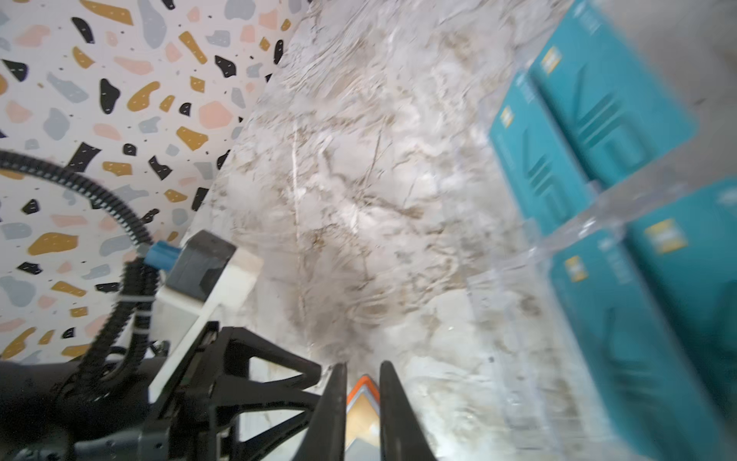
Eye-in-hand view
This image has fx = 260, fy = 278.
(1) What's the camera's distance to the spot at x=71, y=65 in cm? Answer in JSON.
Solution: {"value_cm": 39.4}
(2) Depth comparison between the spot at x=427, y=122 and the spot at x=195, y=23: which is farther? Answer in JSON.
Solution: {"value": "spot at x=195, y=23"}
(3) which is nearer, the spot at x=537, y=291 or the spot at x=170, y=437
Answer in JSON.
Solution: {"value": "spot at x=170, y=437"}
